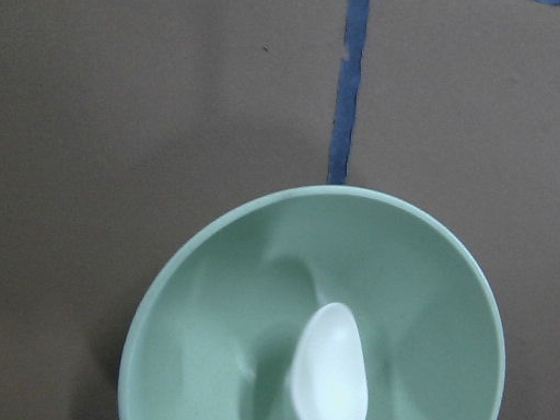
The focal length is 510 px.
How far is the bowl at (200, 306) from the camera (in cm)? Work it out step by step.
Actual span ≈ 13.2 cm
Edge pixels: (123, 349), (504, 349)
Apparent span = 504 − 123 = 381 px
Distance from the camera = focal length × actual span ÷ apparent span = 510 × 13.2 ÷ 381 = 17.7 cm
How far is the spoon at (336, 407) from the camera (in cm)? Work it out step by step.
Actual span ≈ 2.7 cm
Edge pixels: (293, 407), (368, 407)
Apparent span = 368 − 293 = 75 px
Distance from the camera = focal length × actual span ÷ apparent span = 510 × 2.7 ÷ 75 = 18.4 cm
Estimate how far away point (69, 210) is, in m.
0.201
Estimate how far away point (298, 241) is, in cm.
19.8
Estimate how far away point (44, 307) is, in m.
0.203
